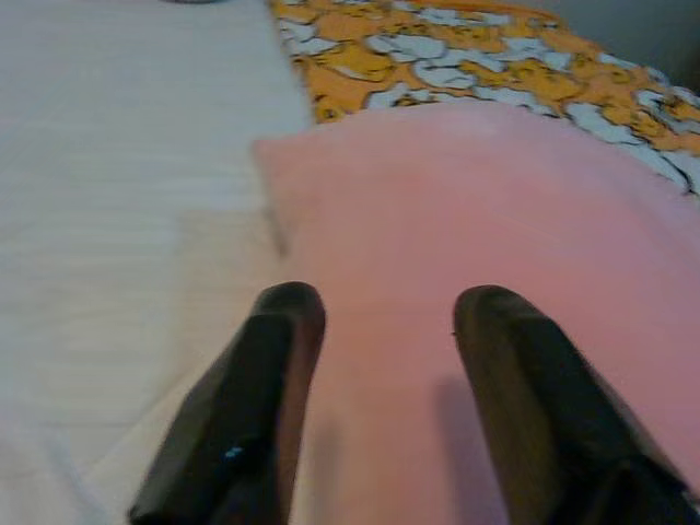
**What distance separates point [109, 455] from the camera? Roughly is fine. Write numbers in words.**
Twenty-four centimetres.

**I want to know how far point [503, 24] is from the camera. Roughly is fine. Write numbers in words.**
One hundred seven centimetres.

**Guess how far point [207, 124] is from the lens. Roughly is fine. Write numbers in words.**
Fifty-four centimetres.

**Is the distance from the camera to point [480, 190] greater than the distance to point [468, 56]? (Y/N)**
N.

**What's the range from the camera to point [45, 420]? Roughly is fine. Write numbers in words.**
Twenty-five centimetres.

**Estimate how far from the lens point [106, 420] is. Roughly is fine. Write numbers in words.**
Twenty-six centimetres.

